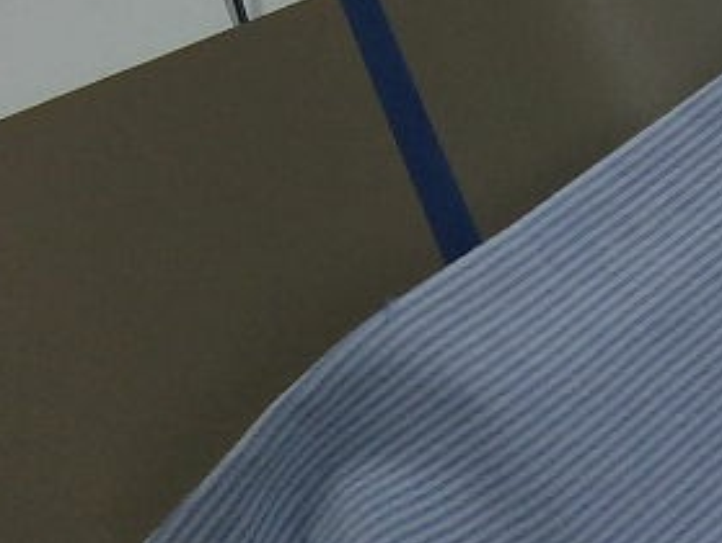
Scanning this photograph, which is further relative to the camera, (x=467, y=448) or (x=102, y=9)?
(x=102, y=9)

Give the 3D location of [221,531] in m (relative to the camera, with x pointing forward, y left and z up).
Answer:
(0.256, 0.028, -0.054)

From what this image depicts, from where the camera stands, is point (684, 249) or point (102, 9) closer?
point (684, 249)

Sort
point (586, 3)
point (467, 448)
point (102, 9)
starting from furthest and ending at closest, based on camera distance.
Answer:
point (102, 9) → point (586, 3) → point (467, 448)

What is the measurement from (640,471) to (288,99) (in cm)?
14.1

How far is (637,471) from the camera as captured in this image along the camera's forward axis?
23.8 cm

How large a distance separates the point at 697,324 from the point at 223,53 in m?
0.16

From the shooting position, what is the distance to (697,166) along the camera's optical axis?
0.26 meters

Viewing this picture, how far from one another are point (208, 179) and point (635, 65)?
113mm

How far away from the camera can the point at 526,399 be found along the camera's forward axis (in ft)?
0.80

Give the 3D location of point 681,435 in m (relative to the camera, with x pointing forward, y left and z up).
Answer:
(0.240, -0.065, -0.033)

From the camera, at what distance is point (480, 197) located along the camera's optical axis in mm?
289

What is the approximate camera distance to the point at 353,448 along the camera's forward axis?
0.25m

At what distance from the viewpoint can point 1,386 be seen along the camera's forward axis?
0.988ft

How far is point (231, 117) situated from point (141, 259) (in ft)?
0.15

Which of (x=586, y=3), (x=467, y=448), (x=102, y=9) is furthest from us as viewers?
(x=102, y=9)

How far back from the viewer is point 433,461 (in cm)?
24.5

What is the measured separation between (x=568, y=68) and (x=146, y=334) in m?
0.12

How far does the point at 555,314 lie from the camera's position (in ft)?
0.82

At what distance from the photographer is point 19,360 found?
303 millimetres

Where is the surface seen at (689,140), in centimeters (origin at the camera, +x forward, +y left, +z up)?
(26.5, -7.4, 2.9)
